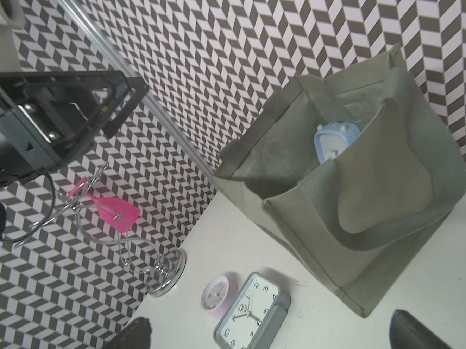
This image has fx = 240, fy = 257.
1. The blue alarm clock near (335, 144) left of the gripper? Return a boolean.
false
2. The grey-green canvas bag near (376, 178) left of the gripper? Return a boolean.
false
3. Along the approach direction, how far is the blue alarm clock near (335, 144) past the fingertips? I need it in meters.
That'd be 0.316 meters.
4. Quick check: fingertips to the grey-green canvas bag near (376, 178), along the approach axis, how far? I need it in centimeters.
Still 16.3 centimeters.
